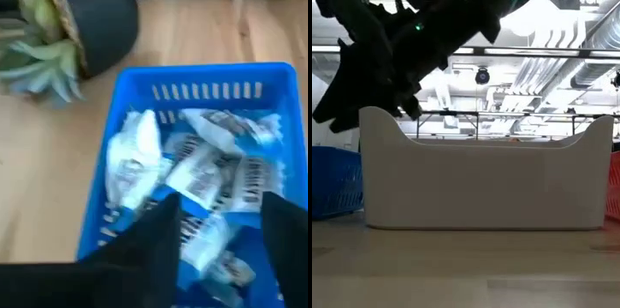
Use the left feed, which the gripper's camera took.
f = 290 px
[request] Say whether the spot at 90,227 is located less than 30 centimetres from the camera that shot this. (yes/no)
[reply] yes
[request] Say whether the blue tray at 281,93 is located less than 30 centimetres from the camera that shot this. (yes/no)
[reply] yes
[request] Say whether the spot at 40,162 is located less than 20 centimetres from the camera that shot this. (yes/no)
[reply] no
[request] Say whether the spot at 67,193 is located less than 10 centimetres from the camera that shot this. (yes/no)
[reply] no
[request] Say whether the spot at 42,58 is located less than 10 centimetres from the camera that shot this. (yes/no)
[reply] no
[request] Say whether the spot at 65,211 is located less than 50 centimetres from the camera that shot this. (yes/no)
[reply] yes
